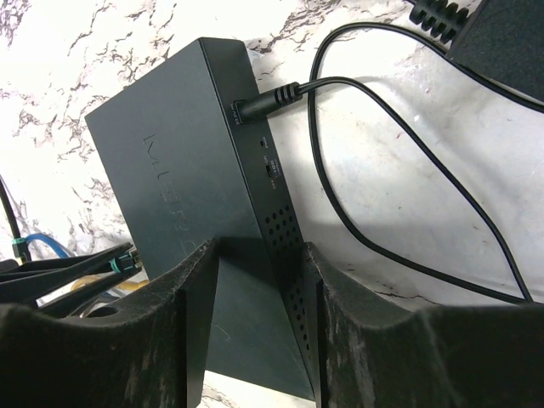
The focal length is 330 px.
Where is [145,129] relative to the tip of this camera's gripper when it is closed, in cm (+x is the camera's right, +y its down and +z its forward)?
(-5.3, -5.5, 0.3)

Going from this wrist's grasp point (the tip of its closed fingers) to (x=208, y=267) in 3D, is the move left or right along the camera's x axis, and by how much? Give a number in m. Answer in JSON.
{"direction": "left", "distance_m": 0.018}

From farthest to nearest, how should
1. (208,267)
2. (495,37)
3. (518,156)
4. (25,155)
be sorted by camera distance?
(25,155)
(208,267)
(518,156)
(495,37)

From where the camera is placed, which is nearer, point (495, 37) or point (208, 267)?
point (495, 37)

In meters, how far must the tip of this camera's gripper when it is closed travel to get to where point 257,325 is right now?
0.035

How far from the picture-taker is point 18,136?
30.8 cm

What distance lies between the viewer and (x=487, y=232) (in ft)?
0.356

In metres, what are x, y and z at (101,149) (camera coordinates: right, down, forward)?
(-0.094, -0.031, 0.179)

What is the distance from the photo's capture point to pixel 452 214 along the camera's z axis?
0.371 ft

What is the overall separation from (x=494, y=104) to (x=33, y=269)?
0.912 feet

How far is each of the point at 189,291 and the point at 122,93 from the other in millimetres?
108

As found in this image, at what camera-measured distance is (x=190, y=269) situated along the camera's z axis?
107 millimetres

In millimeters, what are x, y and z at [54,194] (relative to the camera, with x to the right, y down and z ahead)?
(-201, -11, 302)

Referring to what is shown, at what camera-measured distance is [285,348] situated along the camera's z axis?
5.76 inches

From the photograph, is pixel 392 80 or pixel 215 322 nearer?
pixel 392 80

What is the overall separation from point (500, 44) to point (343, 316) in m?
0.064

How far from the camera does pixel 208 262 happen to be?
0.121 meters

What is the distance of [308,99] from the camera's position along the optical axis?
0.419 feet

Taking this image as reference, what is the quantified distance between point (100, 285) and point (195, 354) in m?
0.140

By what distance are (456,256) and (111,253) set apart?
0.198 metres

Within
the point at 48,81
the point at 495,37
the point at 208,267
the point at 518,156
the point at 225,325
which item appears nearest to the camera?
the point at 495,37

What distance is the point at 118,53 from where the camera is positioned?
7.33 inches

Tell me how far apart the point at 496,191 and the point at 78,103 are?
249 mm

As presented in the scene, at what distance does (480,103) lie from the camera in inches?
3.87

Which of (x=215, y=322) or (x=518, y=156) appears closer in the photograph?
(x=518, y=156)

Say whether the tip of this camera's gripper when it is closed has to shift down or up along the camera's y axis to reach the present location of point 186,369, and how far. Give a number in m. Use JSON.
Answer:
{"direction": "down", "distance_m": 0.024}

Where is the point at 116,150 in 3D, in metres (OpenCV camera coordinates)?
(-0.082, -0.029, 0.171)
